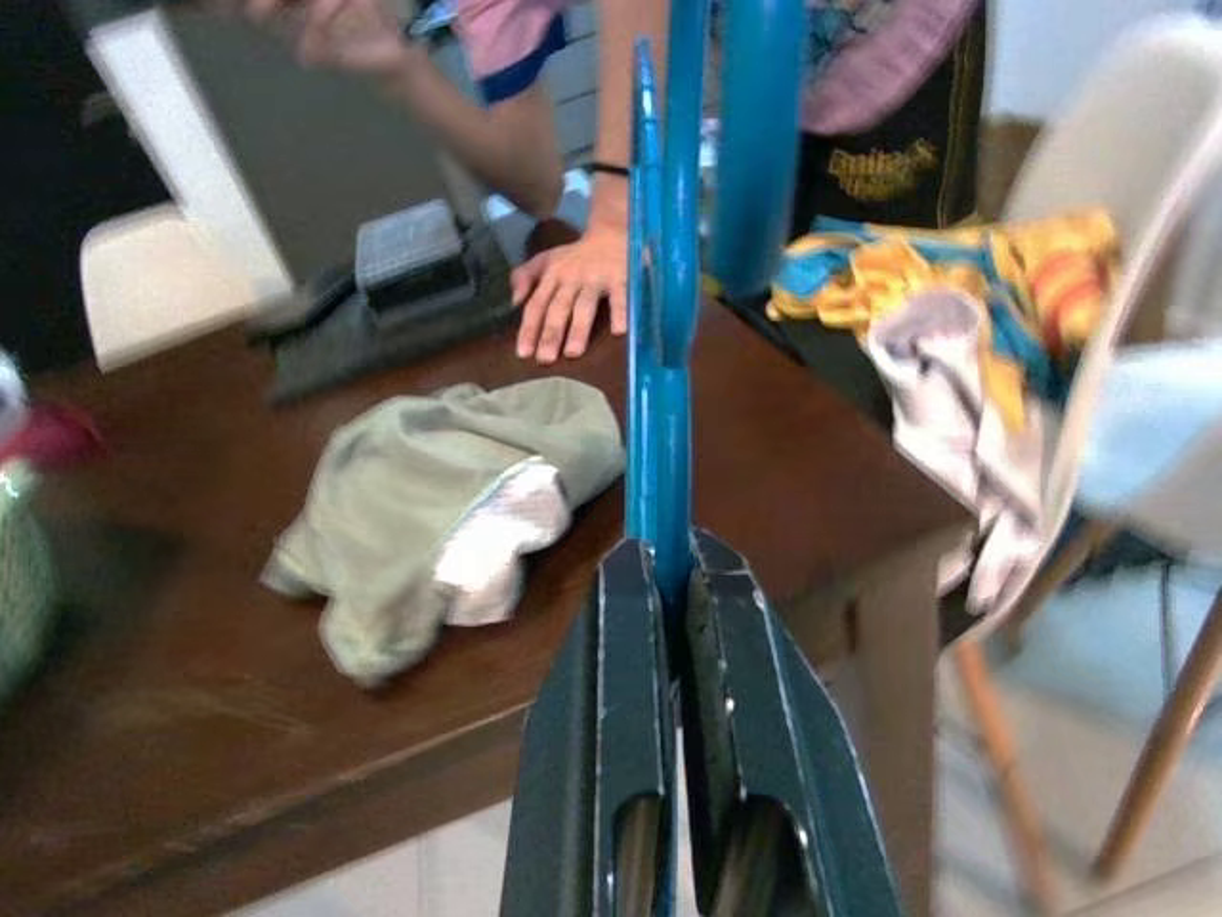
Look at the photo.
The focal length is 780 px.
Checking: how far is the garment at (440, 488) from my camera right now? I'd say 0.34 meters.
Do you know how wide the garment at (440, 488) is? About 0.17 meters.
